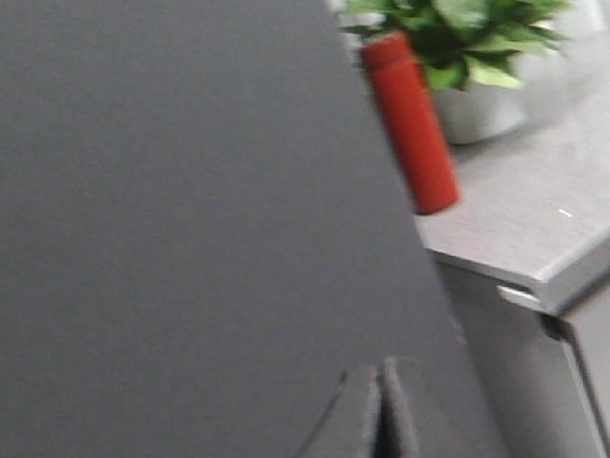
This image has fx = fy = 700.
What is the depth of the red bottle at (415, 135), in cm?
96.7
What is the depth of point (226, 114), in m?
0.517
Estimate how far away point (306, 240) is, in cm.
56.8
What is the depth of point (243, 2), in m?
0.513
